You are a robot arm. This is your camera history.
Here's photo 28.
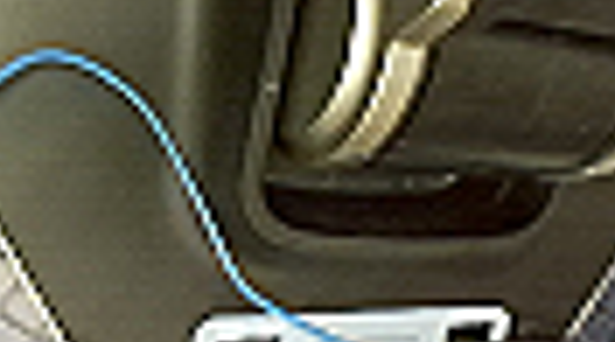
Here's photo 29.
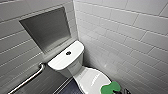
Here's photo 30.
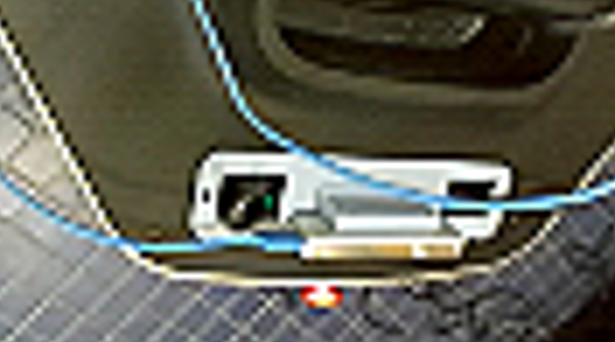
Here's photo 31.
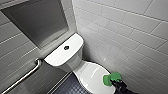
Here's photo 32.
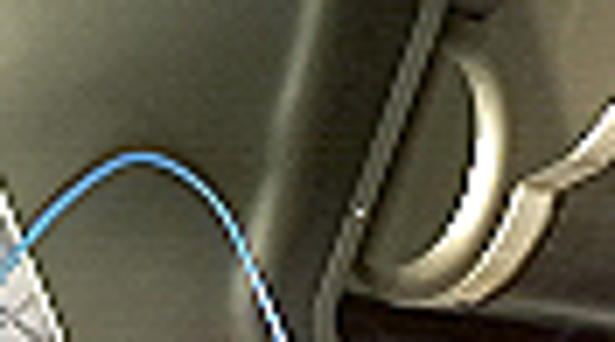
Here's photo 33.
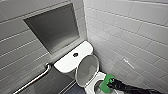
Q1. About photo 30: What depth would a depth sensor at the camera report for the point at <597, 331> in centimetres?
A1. 132.7

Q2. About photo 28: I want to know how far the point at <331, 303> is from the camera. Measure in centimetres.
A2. 37.0

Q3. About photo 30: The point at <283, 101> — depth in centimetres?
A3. 34.0

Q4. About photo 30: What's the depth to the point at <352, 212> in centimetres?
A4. 36.7

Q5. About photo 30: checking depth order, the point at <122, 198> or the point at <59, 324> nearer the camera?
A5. point at <122, 198>

